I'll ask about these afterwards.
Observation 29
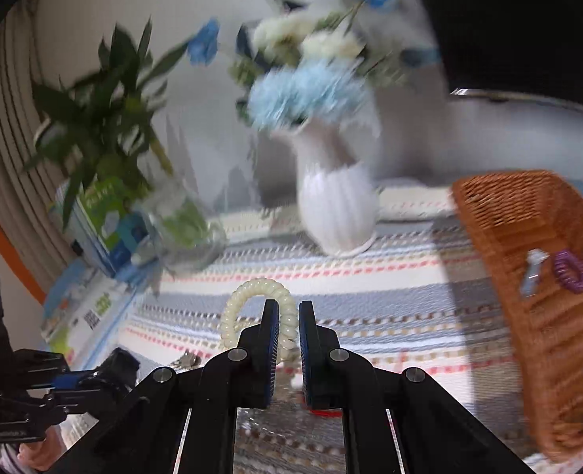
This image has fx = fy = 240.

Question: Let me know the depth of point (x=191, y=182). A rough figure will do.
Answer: Approx. 20 inches

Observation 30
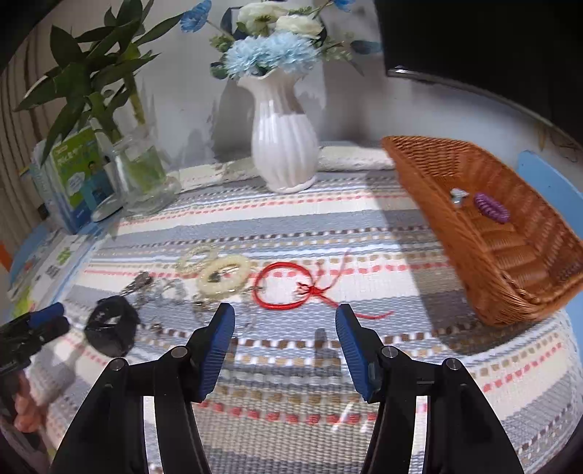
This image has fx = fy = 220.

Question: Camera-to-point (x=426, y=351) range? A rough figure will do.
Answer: Approx. 5 inches

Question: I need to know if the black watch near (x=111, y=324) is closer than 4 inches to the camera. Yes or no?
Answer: No

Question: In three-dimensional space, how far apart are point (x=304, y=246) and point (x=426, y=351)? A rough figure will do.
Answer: Approx. 6 inches

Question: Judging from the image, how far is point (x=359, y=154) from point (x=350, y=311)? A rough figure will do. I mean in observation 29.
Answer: Approx. 10 inches

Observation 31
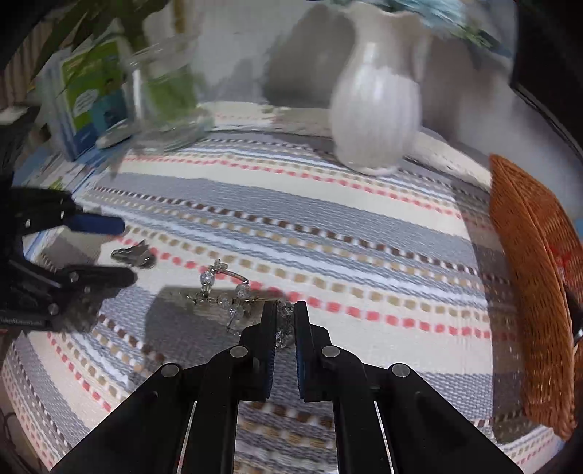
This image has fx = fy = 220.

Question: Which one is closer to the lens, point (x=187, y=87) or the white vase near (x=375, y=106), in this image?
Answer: The white vase near (x=375, y=106)

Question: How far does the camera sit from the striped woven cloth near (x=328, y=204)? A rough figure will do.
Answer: Approx. 7 inches

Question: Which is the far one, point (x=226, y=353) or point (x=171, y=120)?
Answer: Point (x=171, y=120)

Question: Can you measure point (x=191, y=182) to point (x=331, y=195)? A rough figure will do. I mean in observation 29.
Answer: Approx. 15 inches

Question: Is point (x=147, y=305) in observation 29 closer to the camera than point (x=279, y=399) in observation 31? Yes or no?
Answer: No

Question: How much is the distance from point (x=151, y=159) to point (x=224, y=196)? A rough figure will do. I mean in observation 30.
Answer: Approx. 6 inches

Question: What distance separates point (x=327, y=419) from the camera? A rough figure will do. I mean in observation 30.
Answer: Approx. 4 inches

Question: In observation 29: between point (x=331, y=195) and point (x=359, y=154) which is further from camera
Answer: Point (x=359, y=154)

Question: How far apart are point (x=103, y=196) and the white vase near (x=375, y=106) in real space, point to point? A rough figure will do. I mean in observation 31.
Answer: Approx. 12 inches

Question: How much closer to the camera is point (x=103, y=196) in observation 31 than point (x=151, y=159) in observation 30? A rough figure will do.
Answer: 4 inches

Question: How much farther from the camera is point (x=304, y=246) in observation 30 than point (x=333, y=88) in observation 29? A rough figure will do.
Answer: 2 inches

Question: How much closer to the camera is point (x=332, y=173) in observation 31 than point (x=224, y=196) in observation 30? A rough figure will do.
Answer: 5 inches

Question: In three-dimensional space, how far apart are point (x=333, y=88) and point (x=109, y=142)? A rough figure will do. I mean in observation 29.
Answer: Approx. 11 inches

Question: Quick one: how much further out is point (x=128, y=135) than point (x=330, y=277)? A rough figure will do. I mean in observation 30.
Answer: Approx. 3 inches

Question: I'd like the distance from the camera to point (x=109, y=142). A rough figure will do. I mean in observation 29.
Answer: Approx. 10 inches

